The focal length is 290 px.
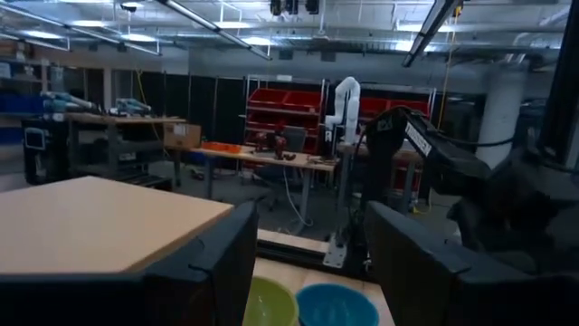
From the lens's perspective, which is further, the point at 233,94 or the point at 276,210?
the point at 233,94

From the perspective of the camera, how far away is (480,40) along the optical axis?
14.510ft

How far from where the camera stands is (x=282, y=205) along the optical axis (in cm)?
397.0

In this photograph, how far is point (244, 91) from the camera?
16.715ft

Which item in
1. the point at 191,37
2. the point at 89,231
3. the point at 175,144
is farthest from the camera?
the point at 191,37

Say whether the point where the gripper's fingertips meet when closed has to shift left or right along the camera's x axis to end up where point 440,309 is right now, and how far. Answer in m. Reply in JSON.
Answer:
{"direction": "right", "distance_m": 0.023}

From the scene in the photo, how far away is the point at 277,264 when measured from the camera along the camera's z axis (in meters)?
0.80

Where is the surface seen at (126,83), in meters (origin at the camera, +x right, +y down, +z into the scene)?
(-2.815, -1.400, 4.951)

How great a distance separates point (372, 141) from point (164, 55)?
5.66 metres

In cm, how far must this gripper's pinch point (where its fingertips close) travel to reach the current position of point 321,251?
80.0

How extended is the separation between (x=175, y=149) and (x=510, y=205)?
11.764 ft

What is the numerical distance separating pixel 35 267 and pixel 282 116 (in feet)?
15.47

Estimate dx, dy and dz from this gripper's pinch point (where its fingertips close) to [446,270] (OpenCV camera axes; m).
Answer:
(0.023, 0.003, -0.048)

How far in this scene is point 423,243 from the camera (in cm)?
7.3

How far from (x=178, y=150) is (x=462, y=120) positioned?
453.3 cm

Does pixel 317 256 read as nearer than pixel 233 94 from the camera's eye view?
Yes

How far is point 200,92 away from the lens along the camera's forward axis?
500.0cm

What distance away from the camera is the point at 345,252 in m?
0.86

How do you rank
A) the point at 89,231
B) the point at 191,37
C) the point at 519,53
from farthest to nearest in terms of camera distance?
the point at 191,37 → the point at 519,53 → the point at 89,231

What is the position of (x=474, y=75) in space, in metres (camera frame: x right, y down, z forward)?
(3.090, -1.525, 4.898)

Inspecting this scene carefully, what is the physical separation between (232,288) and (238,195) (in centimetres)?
421.2

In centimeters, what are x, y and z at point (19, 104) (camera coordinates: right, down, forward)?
(-368.3, -83.1, 392.5)

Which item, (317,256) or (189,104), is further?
(189,104)

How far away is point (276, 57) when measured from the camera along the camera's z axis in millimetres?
5308

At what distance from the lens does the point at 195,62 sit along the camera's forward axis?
5.38 m

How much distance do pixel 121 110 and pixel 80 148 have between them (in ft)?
2.54

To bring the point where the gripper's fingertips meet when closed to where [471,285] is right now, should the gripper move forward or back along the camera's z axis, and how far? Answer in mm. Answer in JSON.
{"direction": "back", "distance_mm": 55}
